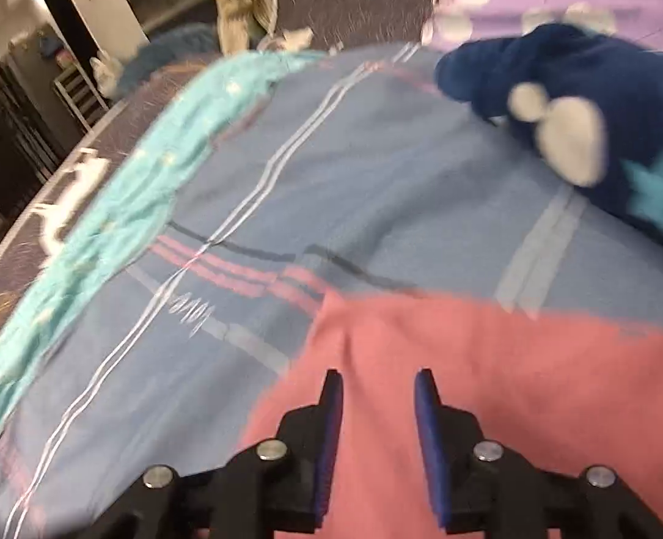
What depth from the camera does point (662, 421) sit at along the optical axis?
10.4cm

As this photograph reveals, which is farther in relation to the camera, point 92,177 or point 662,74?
point 92,177

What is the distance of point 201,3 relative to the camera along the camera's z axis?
7.227 ft

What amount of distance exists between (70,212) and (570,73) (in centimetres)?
66.6

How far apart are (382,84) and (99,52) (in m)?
2.972

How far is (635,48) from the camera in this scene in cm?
17.5

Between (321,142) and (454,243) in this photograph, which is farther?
(321,142)

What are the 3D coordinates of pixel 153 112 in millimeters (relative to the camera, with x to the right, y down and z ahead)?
(-310, -266, 551)

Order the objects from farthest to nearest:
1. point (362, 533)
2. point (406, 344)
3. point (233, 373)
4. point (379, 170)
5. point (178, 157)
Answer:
1. point (178, 157)
2. point (379, 170)
3. point (233, 373)
4. point (406, 344)
5. point (362, 533)

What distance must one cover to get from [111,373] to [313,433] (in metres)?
0.298

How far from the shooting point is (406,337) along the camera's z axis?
0.610 feet

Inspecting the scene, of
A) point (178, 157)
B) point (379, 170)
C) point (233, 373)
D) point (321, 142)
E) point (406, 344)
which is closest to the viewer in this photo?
point (406, 344)

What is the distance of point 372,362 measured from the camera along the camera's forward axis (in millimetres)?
185

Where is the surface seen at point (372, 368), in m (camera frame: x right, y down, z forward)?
(0.020, 0.049, 0.183)

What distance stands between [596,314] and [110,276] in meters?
0.470

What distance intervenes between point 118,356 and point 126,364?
21 mm

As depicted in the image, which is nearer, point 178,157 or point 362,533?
point 362,533

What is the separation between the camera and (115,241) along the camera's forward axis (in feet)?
1.408

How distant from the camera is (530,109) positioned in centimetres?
23.1

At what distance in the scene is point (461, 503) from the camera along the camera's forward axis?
0.210 feet

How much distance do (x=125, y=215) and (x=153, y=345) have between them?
0.229 m

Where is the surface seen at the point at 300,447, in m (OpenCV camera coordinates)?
(-0.009, 0.044, 0.086)

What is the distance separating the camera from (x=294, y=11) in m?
0.806
